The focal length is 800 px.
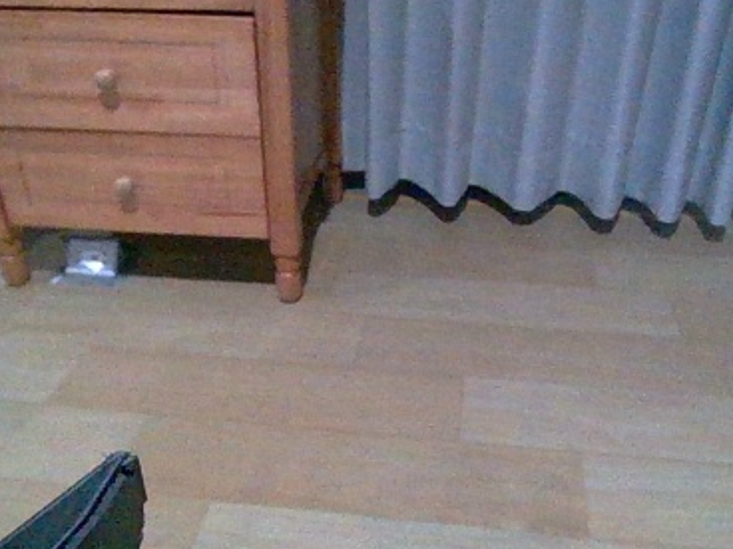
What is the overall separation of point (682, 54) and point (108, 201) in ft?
2.673

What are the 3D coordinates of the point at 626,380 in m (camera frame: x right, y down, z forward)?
(0.333, 0.137, 0.998)

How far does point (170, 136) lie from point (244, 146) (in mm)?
93

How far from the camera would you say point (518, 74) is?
1166 mm

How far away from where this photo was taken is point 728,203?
1201 mm

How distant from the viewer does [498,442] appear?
2.955ft

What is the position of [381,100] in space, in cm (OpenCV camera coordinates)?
(2.3, -26.3, 121.4)

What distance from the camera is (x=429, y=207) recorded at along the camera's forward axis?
1.414 meters

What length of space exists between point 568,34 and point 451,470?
2.113 feet

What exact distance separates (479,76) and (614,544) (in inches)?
27.31

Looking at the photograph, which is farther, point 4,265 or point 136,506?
point 4,265

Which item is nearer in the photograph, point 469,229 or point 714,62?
point 714,62

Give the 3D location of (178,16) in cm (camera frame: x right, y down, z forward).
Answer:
(-21.6, -29.7, 93.3)

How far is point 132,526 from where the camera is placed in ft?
0.318

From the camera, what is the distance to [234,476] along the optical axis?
0.854 m

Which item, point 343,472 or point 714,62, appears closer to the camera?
point 343,472

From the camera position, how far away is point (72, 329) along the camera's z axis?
1.091m

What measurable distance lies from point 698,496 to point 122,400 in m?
0.670

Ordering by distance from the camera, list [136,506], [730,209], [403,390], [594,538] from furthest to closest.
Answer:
1. [730,209]
2. [403,390]
3. [594,538]
4. [136,506]

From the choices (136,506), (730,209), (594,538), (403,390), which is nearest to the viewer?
(136,506)

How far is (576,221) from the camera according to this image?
1374mm

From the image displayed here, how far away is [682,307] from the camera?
114.2cm

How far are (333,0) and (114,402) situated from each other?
2.070ft
